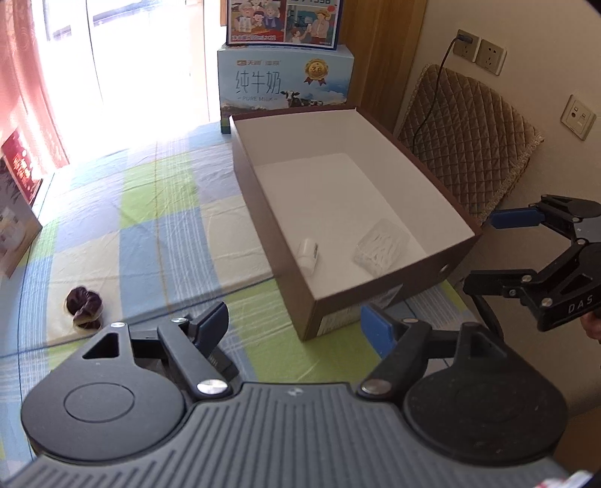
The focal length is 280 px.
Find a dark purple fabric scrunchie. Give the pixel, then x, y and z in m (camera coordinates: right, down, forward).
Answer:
(83, 308), at (-0.263, 0.086, 0.269)

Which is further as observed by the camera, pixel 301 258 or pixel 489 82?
pixel 489 82

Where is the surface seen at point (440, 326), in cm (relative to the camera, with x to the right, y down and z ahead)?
(20.1, 12.1, 33.6)

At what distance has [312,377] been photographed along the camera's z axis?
0.291 metres

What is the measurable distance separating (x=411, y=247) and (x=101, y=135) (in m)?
1.688

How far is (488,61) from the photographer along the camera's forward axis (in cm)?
50.8

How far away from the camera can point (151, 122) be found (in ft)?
4.693

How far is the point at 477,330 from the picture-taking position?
8.0 cm

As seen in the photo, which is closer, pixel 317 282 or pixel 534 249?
pixel 317 282

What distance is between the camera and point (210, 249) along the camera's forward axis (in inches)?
15.41

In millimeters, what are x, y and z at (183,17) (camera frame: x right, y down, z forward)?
(-586, -1173, 1042)

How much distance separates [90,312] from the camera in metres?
0.271

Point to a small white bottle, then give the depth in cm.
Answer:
(308, 253), 37.0 cm

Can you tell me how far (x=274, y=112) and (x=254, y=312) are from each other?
0.322m

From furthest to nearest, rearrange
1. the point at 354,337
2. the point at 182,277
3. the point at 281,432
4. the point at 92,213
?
the point at 92,213
the point at 182,277
the point at 354,337
the point at 281,432

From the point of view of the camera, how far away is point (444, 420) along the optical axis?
4.4 centimetres

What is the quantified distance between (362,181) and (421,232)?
157 millimetres

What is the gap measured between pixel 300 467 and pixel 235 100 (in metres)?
0.598

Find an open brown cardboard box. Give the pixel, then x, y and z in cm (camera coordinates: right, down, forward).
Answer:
(390, 296), at (11.2, 6.7, 31.0)

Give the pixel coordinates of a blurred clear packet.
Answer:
[380,244]

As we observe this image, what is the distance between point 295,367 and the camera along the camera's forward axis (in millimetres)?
297
